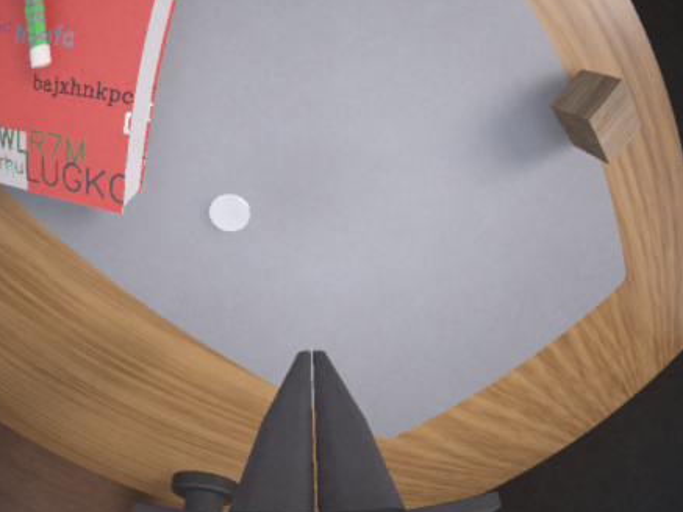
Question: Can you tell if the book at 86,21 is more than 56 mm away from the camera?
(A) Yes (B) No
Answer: (A)

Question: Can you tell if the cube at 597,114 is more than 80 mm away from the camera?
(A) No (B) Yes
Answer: (B)

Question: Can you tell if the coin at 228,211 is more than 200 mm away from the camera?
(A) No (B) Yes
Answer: (A)

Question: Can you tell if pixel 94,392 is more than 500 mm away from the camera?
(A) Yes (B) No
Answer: (B)

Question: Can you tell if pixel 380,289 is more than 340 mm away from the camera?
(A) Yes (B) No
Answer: (B)

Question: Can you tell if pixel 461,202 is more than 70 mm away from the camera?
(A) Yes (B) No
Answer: (A)

